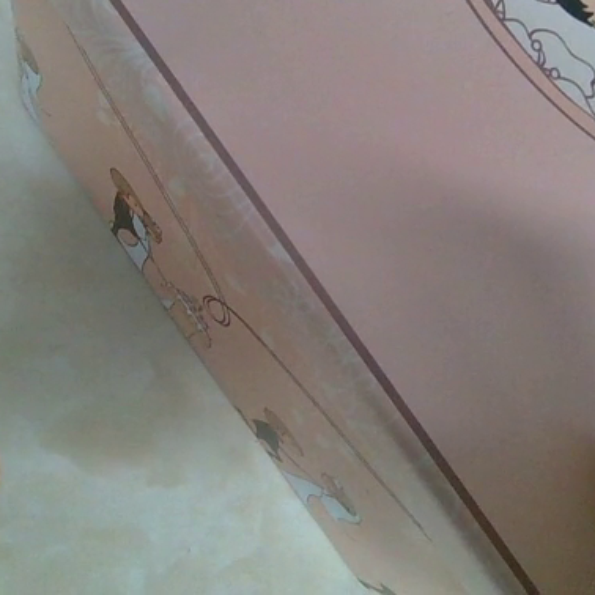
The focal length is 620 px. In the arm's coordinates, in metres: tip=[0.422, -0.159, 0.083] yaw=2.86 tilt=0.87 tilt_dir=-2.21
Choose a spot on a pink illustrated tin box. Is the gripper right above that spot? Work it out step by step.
Pink illustrated tin box: at (435, 121)
Where the gripper would land: (195, 446)
Gap right in the image ≈ 0.017 m
Gap up in the image ≈ 0.050 m
Image right, in the arm's axes = (cos(yaw), sin(yaw)) = (cos(2.86), sin(2.86)) = (-0.961, 0.278)
Image up, in the arm's axes = (-sin(yaw), cos(yaw)) = (-0.278, -0.961)
Move = gap right * image right + gap up * image up = 0.017 * (-0.961, 0.278) + 0.050 * (-0.278, -0.961) = (-0.030, -0.043) m
Goal = tip + move = (0.422, -0.159) + (-0.030, -0.043) = (0.392, -0.202) m
Length of the move = sqrt((-0.030)^2 + (-0.043)^2) = 0.052 m
Lined up (within 0.02 m)? 0.052 >= 0.02, so no
